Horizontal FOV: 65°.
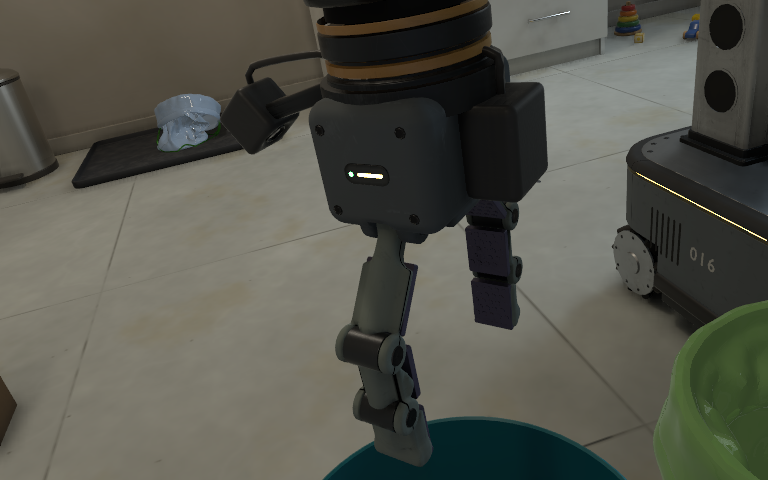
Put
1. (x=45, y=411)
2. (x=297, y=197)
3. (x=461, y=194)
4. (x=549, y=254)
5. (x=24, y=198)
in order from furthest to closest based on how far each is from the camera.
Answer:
(x=24, y=198) > (x=297, y=197) > (x=549, y=254) > (x=45, y=411) > (x=461, y=194)

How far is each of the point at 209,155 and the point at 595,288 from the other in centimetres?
146.4

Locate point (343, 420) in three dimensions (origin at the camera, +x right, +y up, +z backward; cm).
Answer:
(-5.9, -26.2, -88.0)

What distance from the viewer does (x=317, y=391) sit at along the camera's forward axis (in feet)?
3.099

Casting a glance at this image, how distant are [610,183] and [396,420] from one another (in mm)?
1300

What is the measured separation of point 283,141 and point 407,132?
1.980 m

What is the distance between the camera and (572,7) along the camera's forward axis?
7.542 feet

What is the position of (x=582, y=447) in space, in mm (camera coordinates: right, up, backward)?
(134, -140, -409)

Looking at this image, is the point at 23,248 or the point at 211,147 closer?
the point at 23,248

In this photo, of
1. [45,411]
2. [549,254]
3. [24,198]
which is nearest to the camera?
[45,411]

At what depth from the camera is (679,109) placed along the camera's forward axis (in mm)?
1756

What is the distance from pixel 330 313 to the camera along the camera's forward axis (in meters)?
1.129

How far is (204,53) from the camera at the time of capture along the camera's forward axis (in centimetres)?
245.3

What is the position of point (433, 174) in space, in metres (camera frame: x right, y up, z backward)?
(0.017, 0.022, -0.205)

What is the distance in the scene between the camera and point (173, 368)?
105.9 centimetres

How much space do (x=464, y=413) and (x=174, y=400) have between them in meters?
0.471

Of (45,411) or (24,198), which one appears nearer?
(45,411)

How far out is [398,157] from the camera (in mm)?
205

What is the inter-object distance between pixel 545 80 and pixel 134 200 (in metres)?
1.490

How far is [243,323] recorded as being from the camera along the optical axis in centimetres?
114.8

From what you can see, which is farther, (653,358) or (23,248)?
(23,248)

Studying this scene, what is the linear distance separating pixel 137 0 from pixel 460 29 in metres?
2.472

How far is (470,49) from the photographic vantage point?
205mm
